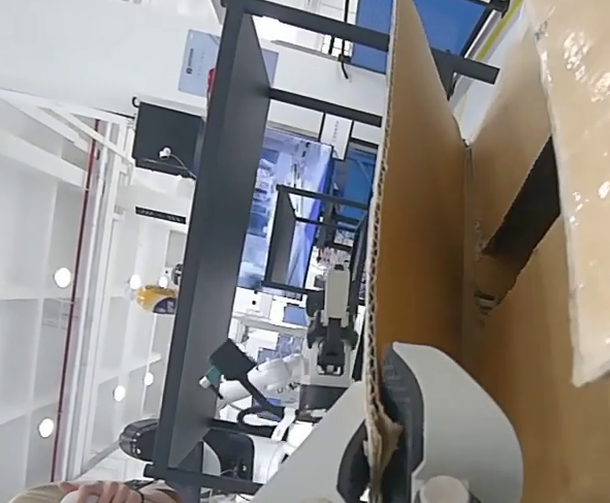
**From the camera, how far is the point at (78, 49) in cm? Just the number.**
448

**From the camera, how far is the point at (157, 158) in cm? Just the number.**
466

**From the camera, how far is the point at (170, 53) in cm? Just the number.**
442

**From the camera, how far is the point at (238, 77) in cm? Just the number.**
97

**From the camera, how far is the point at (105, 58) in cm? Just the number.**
448

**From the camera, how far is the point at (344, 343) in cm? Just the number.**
47

